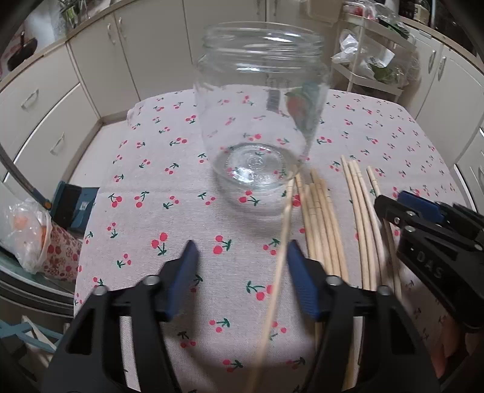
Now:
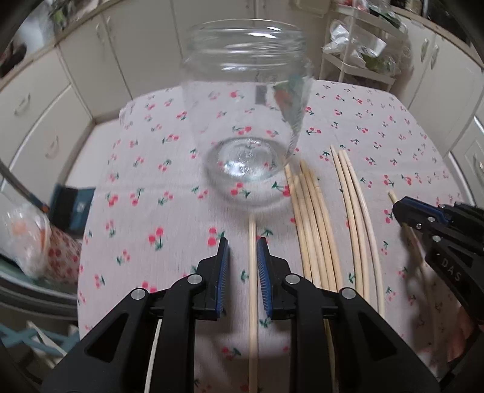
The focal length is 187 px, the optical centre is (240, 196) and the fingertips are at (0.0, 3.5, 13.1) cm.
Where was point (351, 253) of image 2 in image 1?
[360, 266]
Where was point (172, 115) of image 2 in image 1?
[181, 118]
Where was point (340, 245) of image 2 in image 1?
[349, 258]
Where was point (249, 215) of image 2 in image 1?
[257, 224]
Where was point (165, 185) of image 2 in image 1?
[170, 189]
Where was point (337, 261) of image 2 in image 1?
[346, 274]
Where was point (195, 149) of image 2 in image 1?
[204, 153]
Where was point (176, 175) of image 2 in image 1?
[183, 179]
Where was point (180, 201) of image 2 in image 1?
[186, 206]
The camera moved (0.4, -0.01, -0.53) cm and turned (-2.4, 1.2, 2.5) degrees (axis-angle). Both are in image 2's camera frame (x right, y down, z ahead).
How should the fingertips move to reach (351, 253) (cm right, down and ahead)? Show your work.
Match in image 1: (360, 266)
Lens distortion: too large to triangulate
Depth ≈ 13.0 cm
Right of the camera ≈ 9.3 cm
Down from the camera ≈ 4.7 cm
Offset = (right, down, depth) − fingertips = (9.3, 4.7, 13.0) − (0.0, 3.5, 13.1) = (9.3, 1.2, -0.1) cm
Between the fingers? no
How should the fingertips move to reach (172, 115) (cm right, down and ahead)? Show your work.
Match in image 1: (181, 118)
Lens distortion: too large to triangulate
Depth ≈ 22.0 cm
Right of the camera ≈ -9.0 cm
Down from the camera ≈ -10.8 cm
Offset = (right, down, depth) − fingertips = (-9.0, -10.8, 22.0) − (0.0, 3.5, 13.1) = (-9.0, -14.3, 8.9) cm
Between the fingers? no
